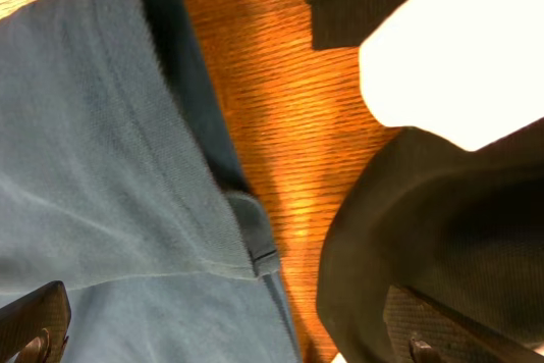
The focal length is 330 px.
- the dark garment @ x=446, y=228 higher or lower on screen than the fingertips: higher
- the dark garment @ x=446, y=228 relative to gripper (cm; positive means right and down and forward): (7.2, -1.0, 2.3)
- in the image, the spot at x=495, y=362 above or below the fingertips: below
